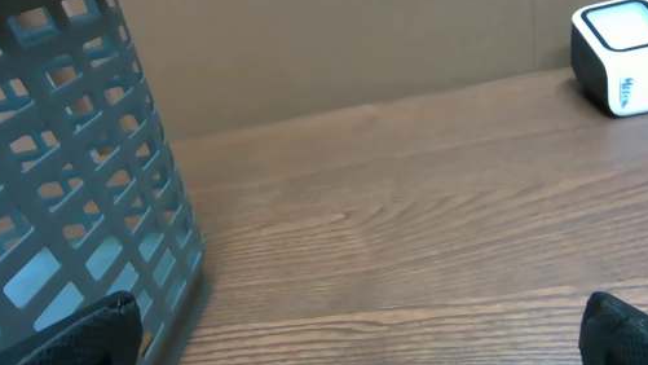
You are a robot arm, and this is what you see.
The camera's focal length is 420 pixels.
Query: From where this photo was taken, how far away is the brown back wall located at (327, 23) (mm)?
Result: About 589 millimeters
Query: dist the surface at (387, 284) to the brown back wall located at (327, 23) (mm)?
Result: About 404 millimeters
Query: Is the surface at (343, 135) farther from the camera than the surface at (29, 52), or is it the other way around?
Result: The surface at (343, 135)
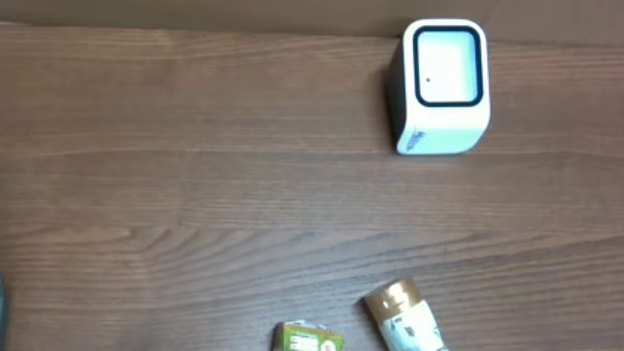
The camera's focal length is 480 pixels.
Query: From where this photo was taken, how far away is the surface at (73, 321) (mm)?
Result: About 423 millimeters
Query: dist the surface at (563, 136) to the surface at (351, 335) (mm)?
Result: About 352 millimeters
Query: Is the surface at (196, 37) farther from the camera than the surface at (153, 296), or is it the other way around?
Result: The surface at (196, 37)
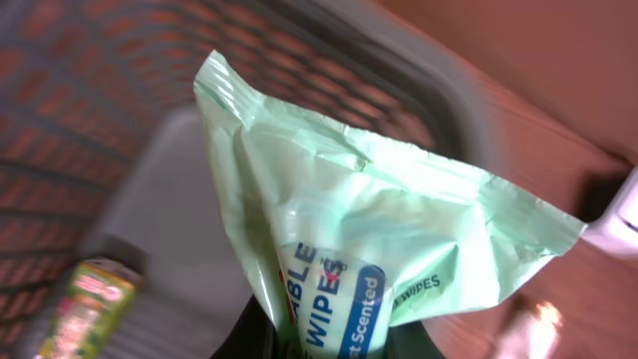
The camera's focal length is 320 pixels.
Query: From where this photo was taken, how far away is the small yellow-green packet located at (85, 303) (mm)?
Result: About 317 millimeters
Query: dist the small yellow-green packet located at (85, 303) to the surface at (186, 156) (mm)?
Result: About 184 millimeters
Query: Is the surface at (495, 342) farther from the camera than the surface at (44, 133), or is it the other way around?
Result: The surface at (495, 342)
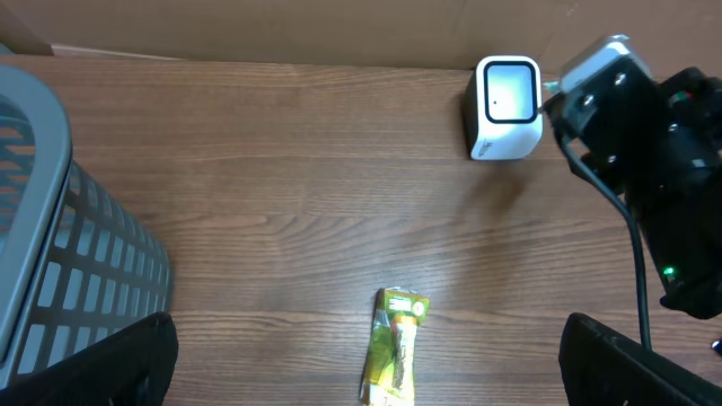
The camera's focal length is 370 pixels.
Query: From where this photo was taken, how far away is the surface at (402, 149) (mm)?
Result: About 534 millimeters
Query: dist the surface at (630, 196) to the surface at (37, 34) (mm)?
Result: About 800 millimeters
Query: Is the surface at (630, 196) farther from the camera than the surface at (197, 208), or is it the other way around?
Result: The surface at (197, 208)
